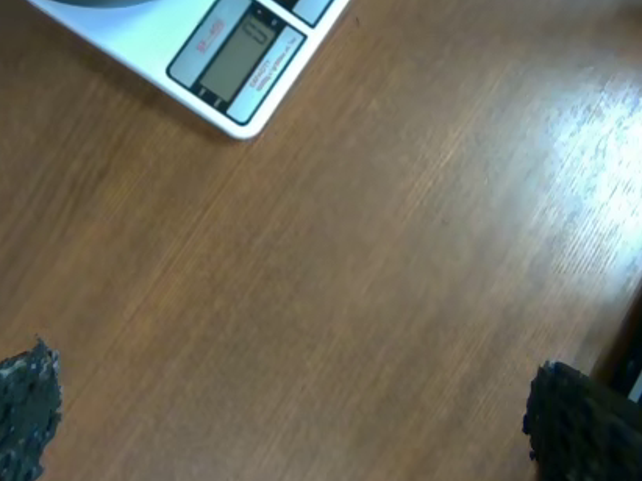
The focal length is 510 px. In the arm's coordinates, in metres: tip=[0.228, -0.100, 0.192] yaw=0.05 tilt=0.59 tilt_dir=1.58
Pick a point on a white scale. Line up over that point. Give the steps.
White scale: pixel (219, 41)
Going straight down, the gripper lands at: (290, 310)
Error right in the picture ≈ -0.043 m
Error up in the picture ≈ 0.155 m
Picture right, in the arm's axes = (cos(yaw), sin(yaw)) = (cos(0.05), sin(0.05)) = (0.999, 0.050)
Picture up, in the arm's axes = (-sin(yaw), cos(yaw)) = (-0.050, 0.999)
Move = error right * picture right + error up * picture up = -0.043 * (0.999, 0.050) + 0.155 * (-0.050, 0.999) = (-0.051, 0.153) m
New position = tip + move = (0.228, -0.100) + (-0.051, 0.153) = (0.177, 0.053) m
Distance to move = sqrt((-0.051)^2 + 0.153^2) = 0.161 m
Lined up before moving (within 0.02 m)? 0.161 >= 0.02, so no
